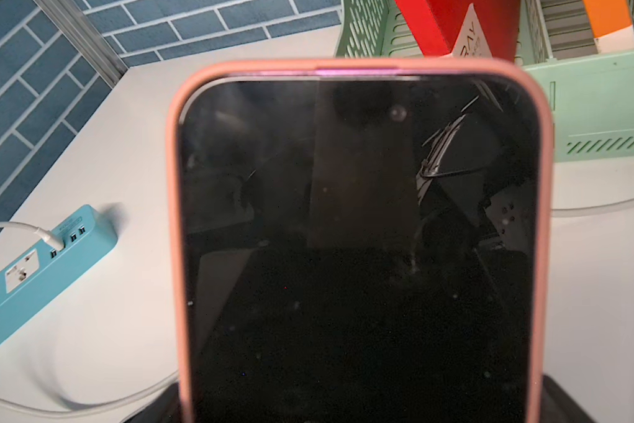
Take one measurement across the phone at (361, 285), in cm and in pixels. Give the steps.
True span ≈ 7.0 cm
Endpoints: (174, 287), (545, 285)
Apparent span = √((545 - 174)² + (287 - 285)²) = 371 px
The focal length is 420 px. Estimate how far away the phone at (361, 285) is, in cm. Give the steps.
Distance = focal length · true span / apparent span = 420 · 7.0 / 371 = 7.9 cm
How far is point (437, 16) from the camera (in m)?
0.271
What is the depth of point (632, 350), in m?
0.233
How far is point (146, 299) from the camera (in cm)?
37.4
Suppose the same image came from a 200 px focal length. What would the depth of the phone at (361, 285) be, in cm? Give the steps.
Distance = focal length · true span / apparent span = 200 · 7.0 / 371 = 3.8 cm
